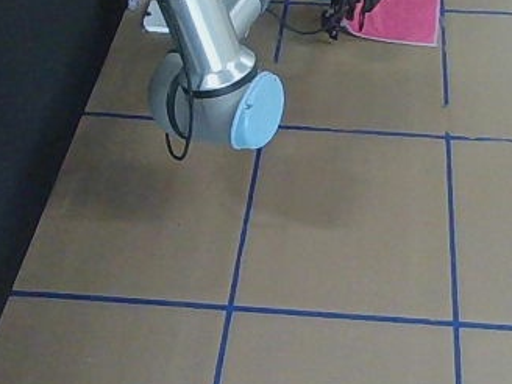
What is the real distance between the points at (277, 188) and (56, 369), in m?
0.49
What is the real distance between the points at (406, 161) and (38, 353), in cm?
76.2
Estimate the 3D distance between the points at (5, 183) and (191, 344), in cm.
52.9
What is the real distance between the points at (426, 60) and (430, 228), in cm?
44.4
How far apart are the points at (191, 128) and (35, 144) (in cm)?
60.8
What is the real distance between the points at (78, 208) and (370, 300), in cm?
60.0
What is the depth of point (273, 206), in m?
1.14
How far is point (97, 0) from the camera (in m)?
1.52
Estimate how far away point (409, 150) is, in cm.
121.5
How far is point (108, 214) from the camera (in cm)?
112.4
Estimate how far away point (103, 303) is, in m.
1.02
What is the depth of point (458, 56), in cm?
137.1
